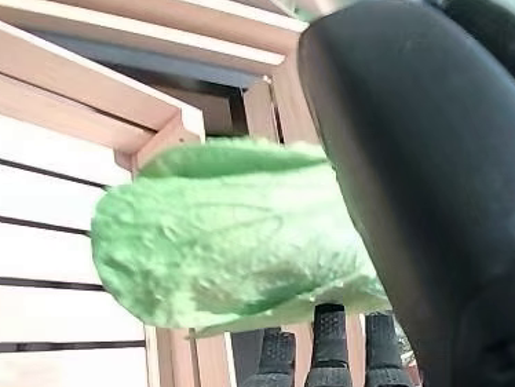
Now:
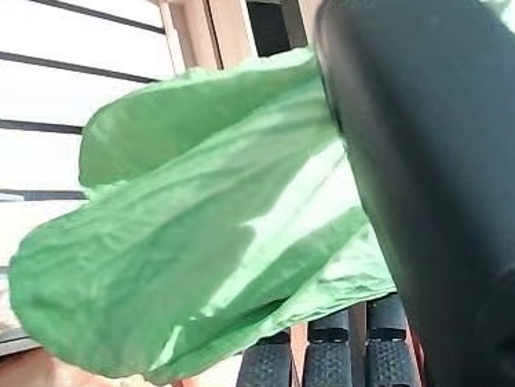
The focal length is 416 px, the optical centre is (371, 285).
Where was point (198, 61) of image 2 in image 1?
hidden
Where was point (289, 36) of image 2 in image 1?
hidden
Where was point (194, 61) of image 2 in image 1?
hidden
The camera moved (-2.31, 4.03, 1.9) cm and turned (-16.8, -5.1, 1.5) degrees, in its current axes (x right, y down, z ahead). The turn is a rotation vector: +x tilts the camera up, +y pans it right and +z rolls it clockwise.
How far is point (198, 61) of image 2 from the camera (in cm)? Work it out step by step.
In image 1: hidden, so can't triangulate
Estimated depth ≈ 53.4 cm
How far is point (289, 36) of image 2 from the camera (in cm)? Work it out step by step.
In image 1: hidden, so can't triangulate
Estimated depth ≈ 48.8 cm
